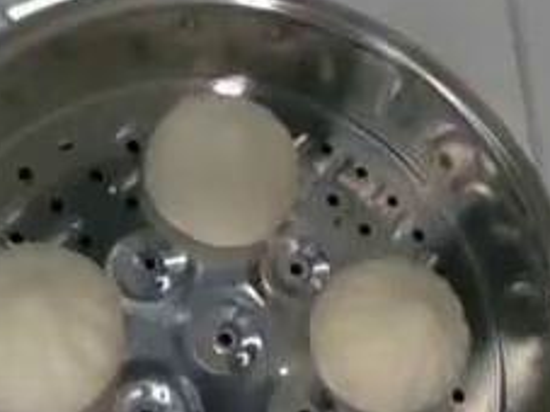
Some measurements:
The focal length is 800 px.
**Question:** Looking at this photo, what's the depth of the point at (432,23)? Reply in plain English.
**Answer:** From the lens, the point at (432,23) is about 69.2 cm away.

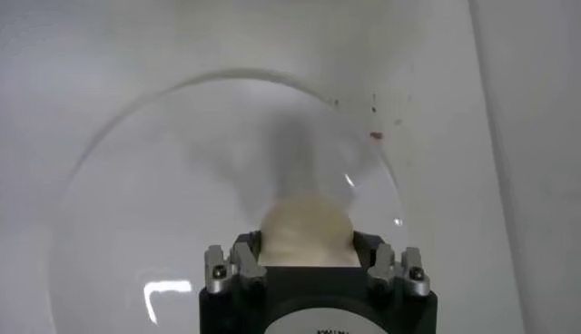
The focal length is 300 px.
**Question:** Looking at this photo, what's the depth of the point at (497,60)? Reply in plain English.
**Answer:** From the lens, the point at (497,60) is about 35.6 cm away.

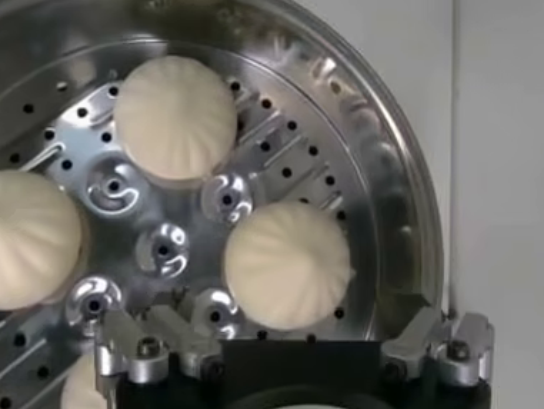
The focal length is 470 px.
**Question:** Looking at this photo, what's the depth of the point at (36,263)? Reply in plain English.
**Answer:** From the lens, the point at (36,263) is about 24.5 cm away.

